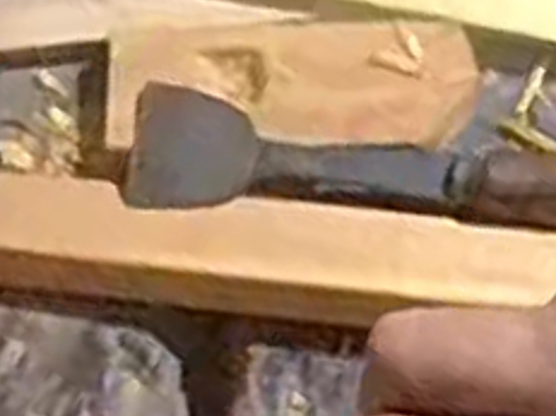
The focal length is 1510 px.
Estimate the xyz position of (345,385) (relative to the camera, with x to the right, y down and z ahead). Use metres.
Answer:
(0.028, 0.073, 0.623)

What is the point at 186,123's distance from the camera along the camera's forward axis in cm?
65.9

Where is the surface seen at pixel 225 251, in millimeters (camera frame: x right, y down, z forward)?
(-21, 18, 628)

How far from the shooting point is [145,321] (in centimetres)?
64.9

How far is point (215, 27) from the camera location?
2.222 feet

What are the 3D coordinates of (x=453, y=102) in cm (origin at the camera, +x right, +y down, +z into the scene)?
(7.6, -4.6, 65.3)

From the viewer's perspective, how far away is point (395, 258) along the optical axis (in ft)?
2.029

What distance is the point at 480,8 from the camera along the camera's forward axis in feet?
2.176

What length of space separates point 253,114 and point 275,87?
0.050 ft

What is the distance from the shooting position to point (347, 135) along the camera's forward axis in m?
0.650

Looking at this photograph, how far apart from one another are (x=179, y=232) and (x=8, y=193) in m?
0.079

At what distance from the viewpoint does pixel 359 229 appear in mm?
630

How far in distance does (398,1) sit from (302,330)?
154 millimetres

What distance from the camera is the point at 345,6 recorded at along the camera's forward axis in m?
0.671

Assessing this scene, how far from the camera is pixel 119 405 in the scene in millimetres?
645

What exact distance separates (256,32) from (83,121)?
0.282 ft
